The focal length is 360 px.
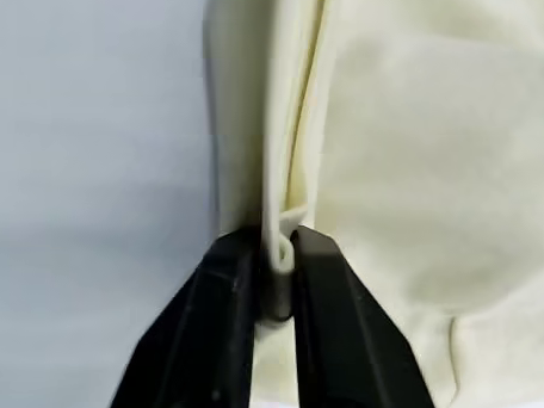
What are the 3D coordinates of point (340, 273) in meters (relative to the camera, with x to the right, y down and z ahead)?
(0.013, 0.014, 0.069)

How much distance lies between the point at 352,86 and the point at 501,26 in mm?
49

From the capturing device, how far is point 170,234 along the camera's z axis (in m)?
0.093

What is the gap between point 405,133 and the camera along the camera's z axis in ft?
0.325

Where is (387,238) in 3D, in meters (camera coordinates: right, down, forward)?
(0.034, 0.010, 0.106)

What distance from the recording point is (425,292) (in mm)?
115

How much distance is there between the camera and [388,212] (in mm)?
103

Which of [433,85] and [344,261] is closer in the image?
[344,261]

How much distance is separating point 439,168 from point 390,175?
0.048ft

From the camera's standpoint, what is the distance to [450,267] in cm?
11.2

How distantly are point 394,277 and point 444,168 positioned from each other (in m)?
0.036

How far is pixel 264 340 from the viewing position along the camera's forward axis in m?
0.094

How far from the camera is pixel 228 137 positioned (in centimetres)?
9.1

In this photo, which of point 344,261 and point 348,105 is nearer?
point 344,261

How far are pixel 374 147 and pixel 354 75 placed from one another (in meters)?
0.019

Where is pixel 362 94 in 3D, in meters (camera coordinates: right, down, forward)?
(0.024, -0.029, 0.096)

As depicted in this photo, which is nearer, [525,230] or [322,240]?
[322,240]

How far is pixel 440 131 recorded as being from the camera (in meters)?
0.101

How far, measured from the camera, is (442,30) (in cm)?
9.9

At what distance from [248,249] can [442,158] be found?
0.209ft

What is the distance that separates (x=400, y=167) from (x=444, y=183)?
0.014m
